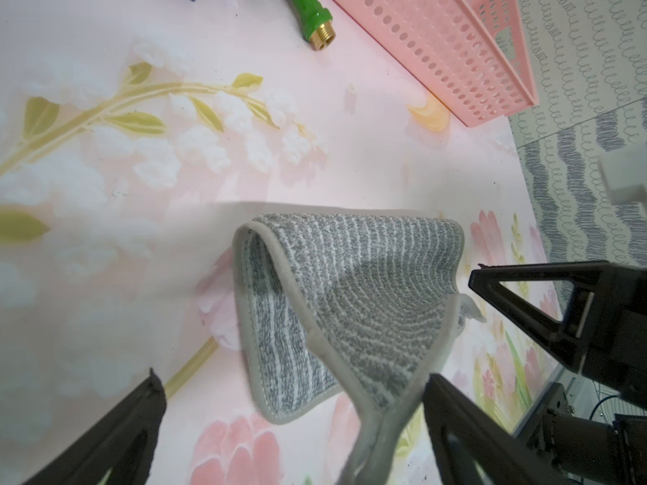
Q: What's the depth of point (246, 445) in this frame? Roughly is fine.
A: Somewhere near 16 cm.
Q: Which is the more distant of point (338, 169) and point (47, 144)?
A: That's point (338, 169).
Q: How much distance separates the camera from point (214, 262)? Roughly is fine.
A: Its depth is about 16 cm.
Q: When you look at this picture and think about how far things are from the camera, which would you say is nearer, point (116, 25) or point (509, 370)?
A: Point (116, 25) sits closer.
